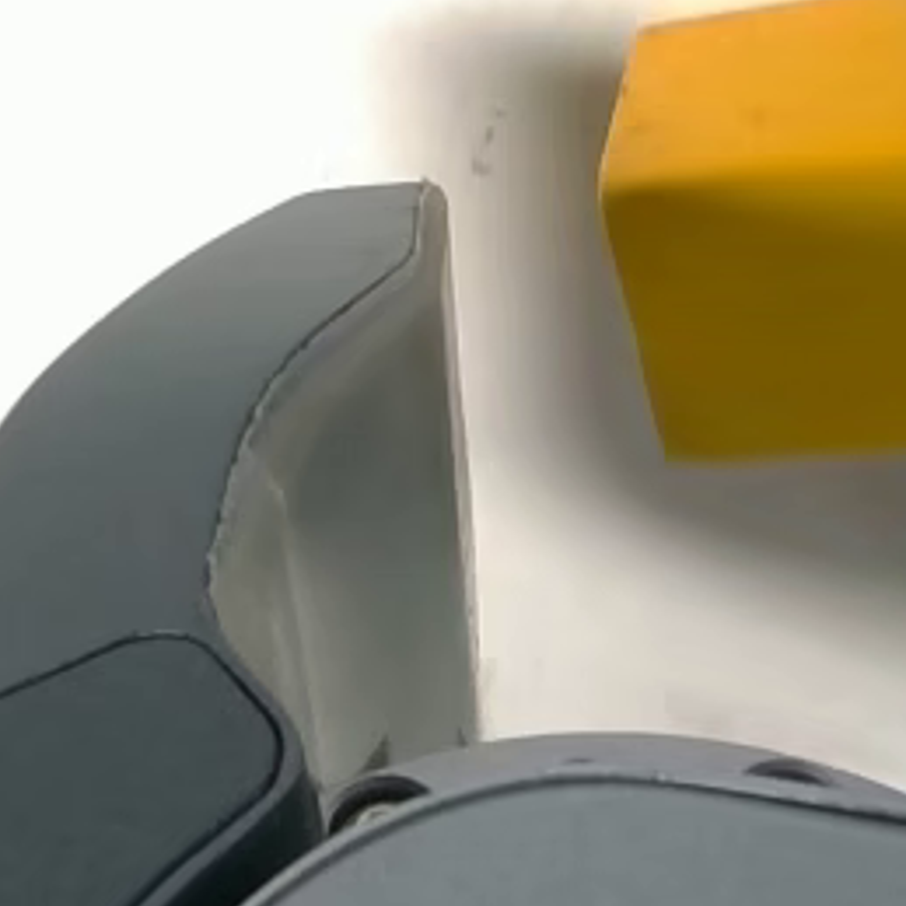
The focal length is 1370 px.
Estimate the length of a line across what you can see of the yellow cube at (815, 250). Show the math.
Actual size ≈ 5.4 cm
Endpoints: (782, 6), (844, 457)
Apparent size = √((844 - 782)² + (457 - 6)²) = 455 px
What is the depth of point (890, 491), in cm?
20.8
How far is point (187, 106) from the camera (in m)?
0.195
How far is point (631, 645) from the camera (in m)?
0.242
